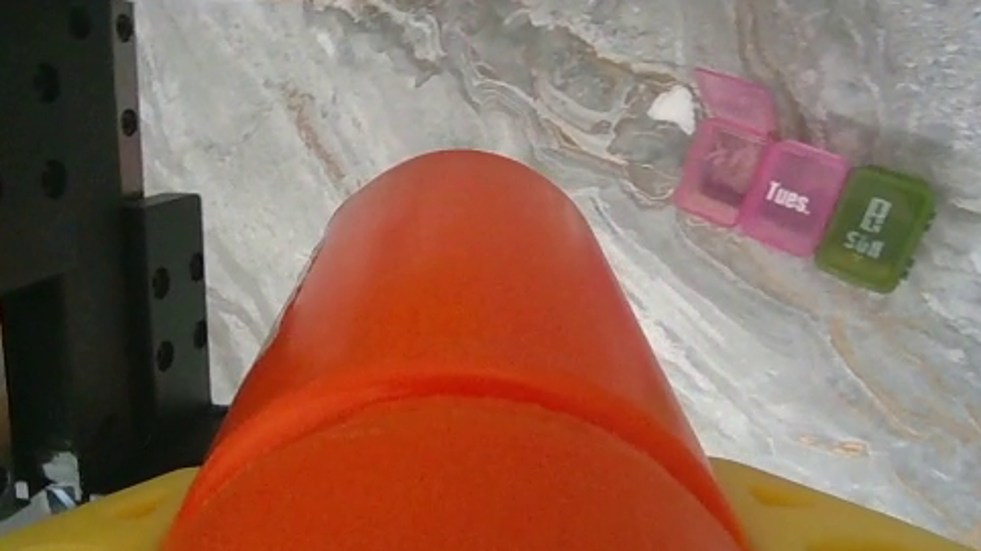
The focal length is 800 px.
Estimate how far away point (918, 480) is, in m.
0.293
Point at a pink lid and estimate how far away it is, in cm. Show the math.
Location: (794, 196)
Edge pixels: (772, 244), (814, 147)
Size in pixels = sqrt((814 - 772)^2 + (244 - 147)^2) = 106 px
Physical size: about 3.9 cm
Distance = focal length * physical size / size in pixels = 800 * 3.9 / 106 = 29.4 cm
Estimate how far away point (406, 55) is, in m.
0.416
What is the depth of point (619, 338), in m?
0.080
